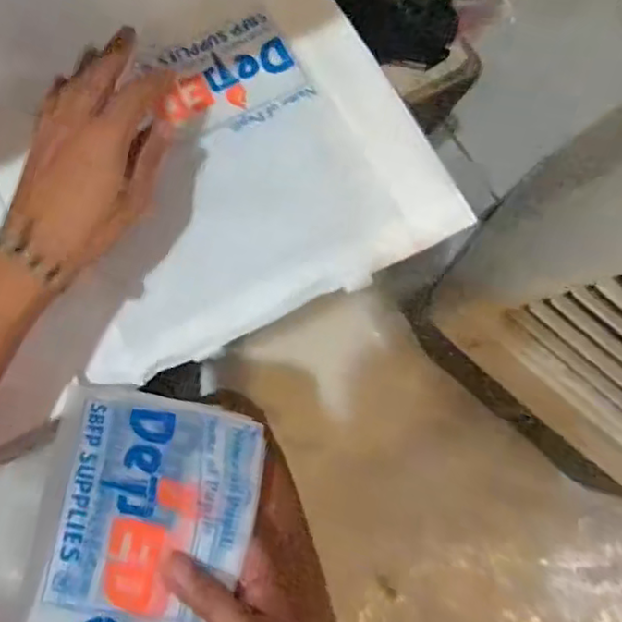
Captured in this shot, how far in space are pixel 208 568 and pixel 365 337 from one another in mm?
603

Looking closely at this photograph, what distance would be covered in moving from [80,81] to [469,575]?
32.67 inches

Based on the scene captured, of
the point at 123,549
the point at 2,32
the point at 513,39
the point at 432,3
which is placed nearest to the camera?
the point at 123,549

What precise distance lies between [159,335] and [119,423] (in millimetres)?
79

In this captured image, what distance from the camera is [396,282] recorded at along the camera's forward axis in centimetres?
99.0

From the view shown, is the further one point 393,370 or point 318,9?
point 393,370

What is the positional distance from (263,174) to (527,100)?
2.362 ft

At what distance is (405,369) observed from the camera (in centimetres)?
98.4

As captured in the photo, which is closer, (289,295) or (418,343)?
(289,295)

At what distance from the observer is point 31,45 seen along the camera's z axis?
46.0 cm

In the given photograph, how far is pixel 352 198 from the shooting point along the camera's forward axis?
504 millimetres

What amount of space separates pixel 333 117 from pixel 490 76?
702 mm

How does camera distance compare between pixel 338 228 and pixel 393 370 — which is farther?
pixel 393 370

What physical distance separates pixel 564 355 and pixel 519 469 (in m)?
0.305

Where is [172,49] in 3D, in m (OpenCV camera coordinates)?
(-0.118, -0.227, 0.500)

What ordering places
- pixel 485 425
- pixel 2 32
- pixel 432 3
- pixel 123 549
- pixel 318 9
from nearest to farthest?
pixel 123 549
pixel 2 32
pixel 318 9
pixel 432 3
pixel 485 425

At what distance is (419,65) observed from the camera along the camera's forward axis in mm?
673

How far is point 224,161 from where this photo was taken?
1.616 ft

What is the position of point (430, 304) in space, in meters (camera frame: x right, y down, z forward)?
(0.168, -0.018, 0.982)

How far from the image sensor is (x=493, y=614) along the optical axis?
0.934 metres

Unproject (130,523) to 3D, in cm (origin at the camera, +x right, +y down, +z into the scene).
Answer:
(-11.4, 13.0, 39.8)

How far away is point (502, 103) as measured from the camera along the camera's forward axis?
3.547ft

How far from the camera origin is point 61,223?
1.073 feet
